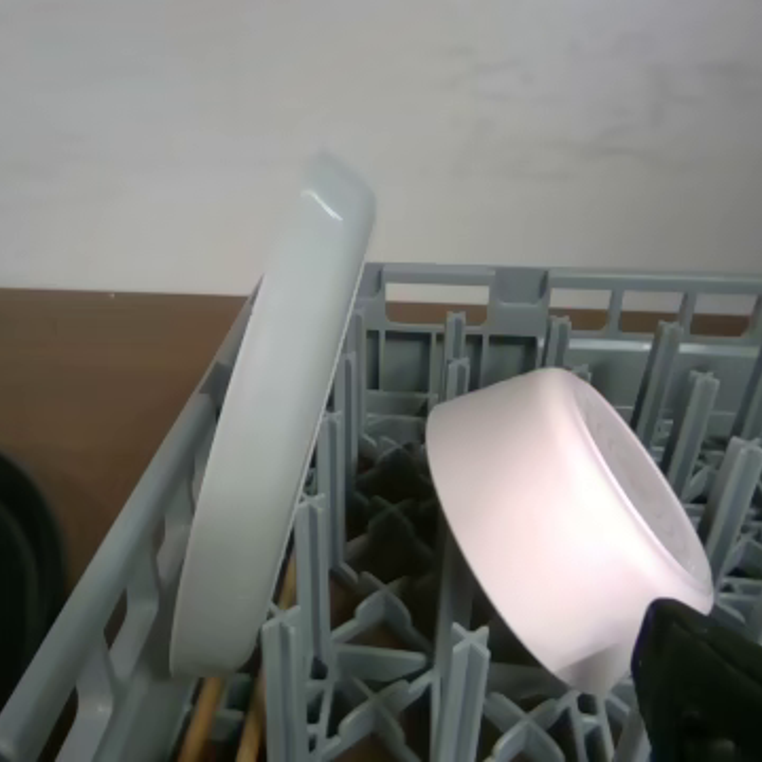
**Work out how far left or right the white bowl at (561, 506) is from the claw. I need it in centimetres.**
right 8.2 centimetres

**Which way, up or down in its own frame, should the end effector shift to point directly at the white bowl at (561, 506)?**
down

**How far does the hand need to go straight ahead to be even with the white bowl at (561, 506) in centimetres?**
about 10.6 centimetres

